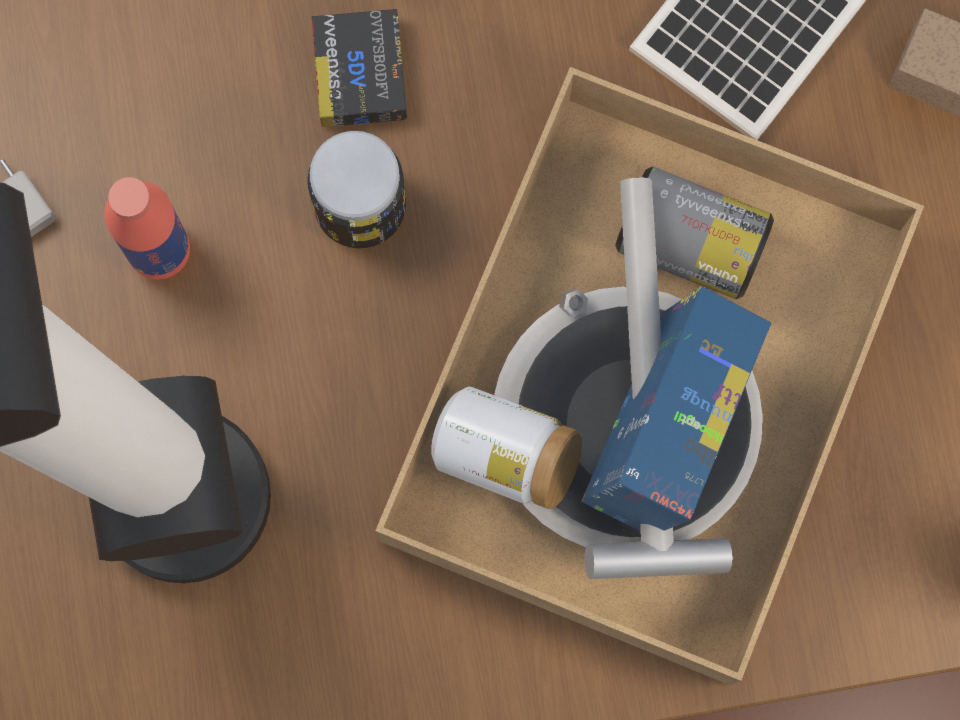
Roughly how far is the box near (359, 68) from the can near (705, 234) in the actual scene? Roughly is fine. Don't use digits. Thirty-two centimetres.
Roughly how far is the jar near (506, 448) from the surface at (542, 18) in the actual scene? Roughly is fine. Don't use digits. Thirty-nine centimetres.
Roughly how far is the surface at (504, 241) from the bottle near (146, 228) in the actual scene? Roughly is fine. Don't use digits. Twenty-eight centimetres.
